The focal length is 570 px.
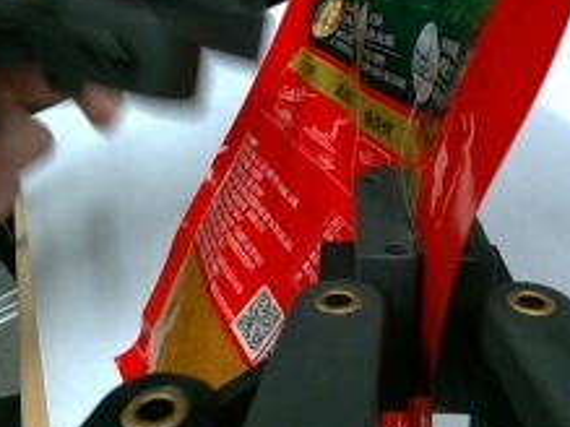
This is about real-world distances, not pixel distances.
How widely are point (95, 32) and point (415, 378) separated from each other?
117 mm

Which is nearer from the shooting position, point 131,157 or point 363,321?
point 363,321

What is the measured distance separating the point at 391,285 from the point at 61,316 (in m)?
0.210

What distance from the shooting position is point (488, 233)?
0.211 m

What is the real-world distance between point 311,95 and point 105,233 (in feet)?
0.555

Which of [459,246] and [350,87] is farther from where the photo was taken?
[350,87]

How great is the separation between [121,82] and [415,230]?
0.326 ft

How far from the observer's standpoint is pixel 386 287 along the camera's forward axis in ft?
0.259

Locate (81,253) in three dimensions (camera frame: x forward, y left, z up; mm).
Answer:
(281, 95, -19)

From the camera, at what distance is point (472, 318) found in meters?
0.077

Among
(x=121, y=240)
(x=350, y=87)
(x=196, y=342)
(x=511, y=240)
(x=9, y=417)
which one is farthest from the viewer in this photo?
(x=9, y=417)

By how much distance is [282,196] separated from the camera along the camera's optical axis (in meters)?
0.155

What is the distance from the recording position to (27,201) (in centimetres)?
33.1

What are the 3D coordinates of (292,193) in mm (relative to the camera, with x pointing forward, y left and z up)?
(151, -3, 5)

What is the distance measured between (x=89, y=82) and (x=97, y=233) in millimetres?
147

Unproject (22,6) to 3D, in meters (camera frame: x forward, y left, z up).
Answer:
(0.146, 0.064, 0.051)

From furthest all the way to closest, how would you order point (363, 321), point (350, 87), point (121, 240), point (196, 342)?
point (121, 240), point (196, 342), point (350, 87), point (363, 321)

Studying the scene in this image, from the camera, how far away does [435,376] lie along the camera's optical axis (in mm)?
79

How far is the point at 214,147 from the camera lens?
31.1cm

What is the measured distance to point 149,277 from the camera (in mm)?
254

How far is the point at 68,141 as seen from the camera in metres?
0.364

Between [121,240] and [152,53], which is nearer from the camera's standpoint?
[152,53]

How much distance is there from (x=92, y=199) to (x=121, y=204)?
0.021 meters
